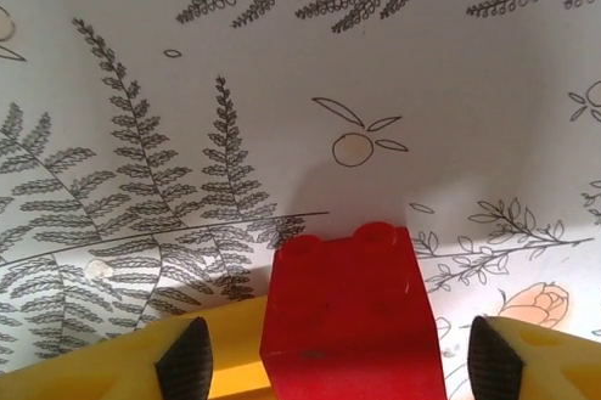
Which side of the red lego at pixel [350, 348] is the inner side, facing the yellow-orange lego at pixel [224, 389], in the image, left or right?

Left

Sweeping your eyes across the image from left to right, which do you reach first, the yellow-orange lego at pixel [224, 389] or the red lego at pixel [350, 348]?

The yellow-orange lego

